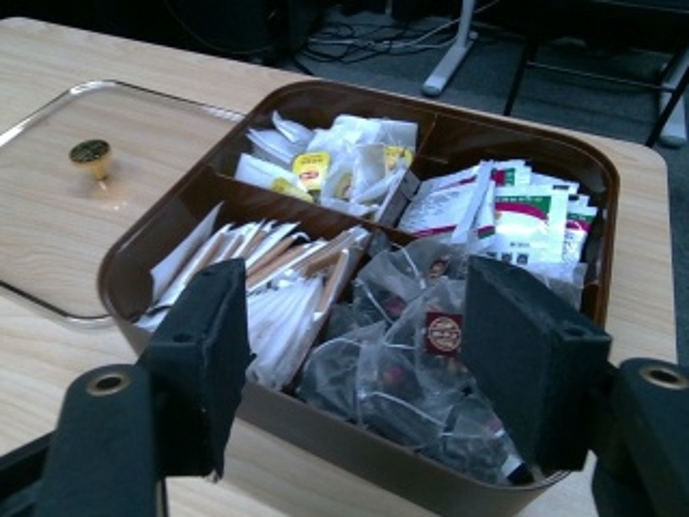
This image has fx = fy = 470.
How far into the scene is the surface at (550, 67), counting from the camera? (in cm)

176.3 centimeters.

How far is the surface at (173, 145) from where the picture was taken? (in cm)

42.3 centimeters.

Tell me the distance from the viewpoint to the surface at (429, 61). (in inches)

72.4 inches.

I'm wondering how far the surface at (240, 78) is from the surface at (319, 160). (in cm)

23.2 centimeters.

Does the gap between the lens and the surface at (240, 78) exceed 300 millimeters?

Yes.

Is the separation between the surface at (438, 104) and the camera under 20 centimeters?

No.

